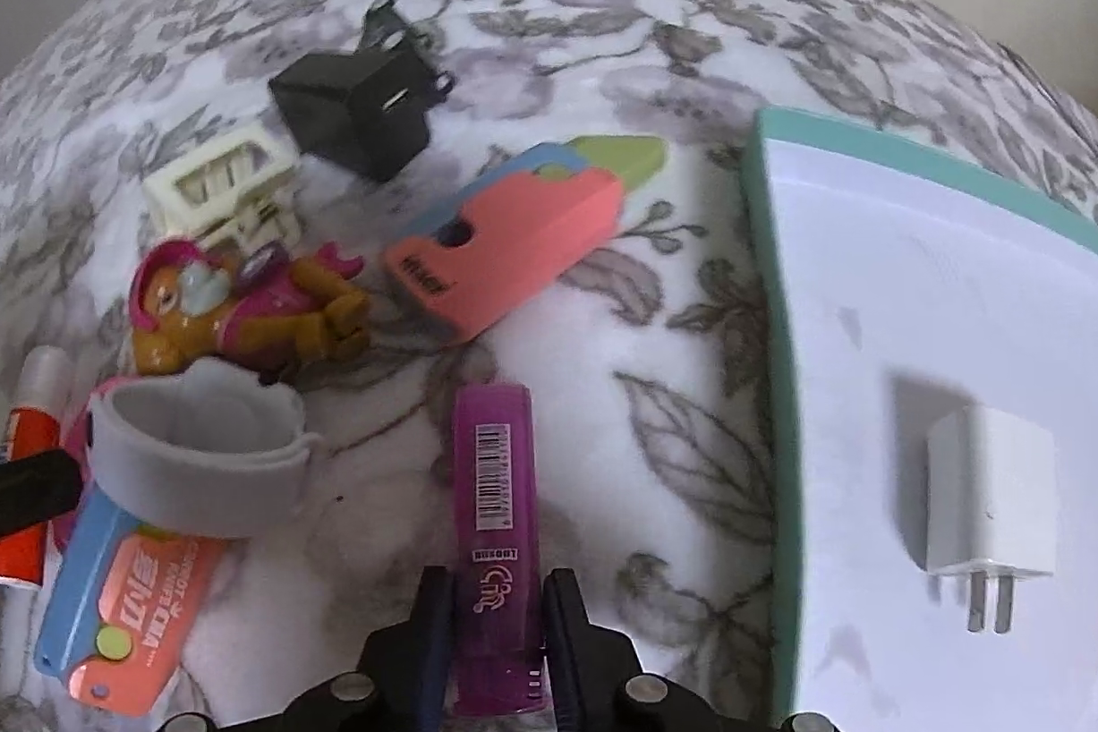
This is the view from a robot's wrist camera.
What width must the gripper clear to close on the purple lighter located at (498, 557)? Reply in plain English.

It's about 18 millimeters across.

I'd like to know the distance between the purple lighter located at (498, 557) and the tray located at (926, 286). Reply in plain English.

Just about 168 millimeters.

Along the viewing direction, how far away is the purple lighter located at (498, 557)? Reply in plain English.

Close to 119 millimeters.

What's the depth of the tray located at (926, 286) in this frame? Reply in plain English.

Maybe 140 millimeters.

